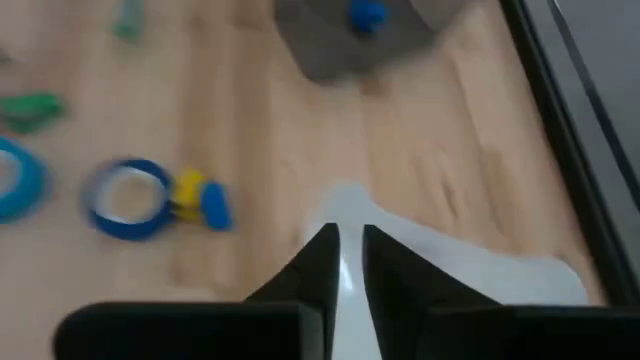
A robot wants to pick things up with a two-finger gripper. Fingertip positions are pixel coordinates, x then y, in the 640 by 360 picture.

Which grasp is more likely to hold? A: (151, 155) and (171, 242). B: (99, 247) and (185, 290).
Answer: A

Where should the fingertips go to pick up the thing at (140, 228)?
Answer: [[150, 158], [162, 245]]

